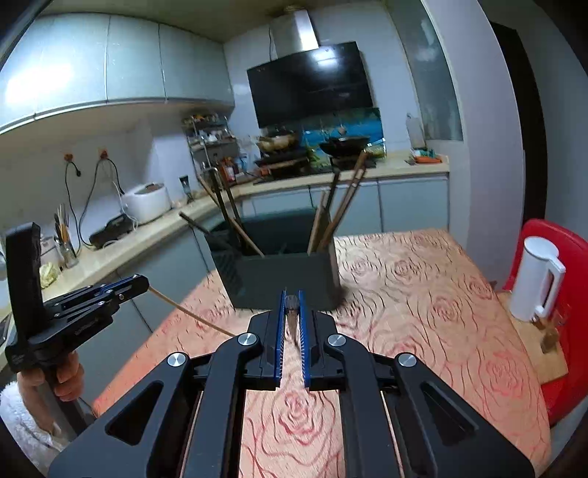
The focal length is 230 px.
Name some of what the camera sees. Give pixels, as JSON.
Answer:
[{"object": "wooden chopstick", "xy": [191, 313]}, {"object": "dark chopstick", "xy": [291, 318]}, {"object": "red stool", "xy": [562, 331]}, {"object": "white kettle", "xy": [536, 279]}]

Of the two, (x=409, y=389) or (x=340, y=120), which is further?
(x=340, y=120)

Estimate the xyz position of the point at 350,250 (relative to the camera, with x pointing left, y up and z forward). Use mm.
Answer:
(-145, -22, 557)

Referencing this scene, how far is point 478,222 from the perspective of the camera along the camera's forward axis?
2.322 feet

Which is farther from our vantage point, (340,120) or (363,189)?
(340,120)

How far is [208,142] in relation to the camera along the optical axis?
142.0 centimetres

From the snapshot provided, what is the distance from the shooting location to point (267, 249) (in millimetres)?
401

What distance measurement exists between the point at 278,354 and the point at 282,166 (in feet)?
4.28

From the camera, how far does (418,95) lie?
3.692 ft

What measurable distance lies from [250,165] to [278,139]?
1.617 ft

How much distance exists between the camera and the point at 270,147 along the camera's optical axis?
4.402 feet

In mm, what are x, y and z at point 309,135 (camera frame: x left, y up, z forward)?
(-132, 803, 1580)

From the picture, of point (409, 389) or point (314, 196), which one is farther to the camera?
point (314, 196)

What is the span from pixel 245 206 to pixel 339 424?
1.31 metres

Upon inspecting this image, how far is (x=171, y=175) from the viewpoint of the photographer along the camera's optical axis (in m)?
1.28

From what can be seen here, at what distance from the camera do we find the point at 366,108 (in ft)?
4.44

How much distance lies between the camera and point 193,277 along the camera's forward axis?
3.188 ft

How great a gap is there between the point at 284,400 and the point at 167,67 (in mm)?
1646
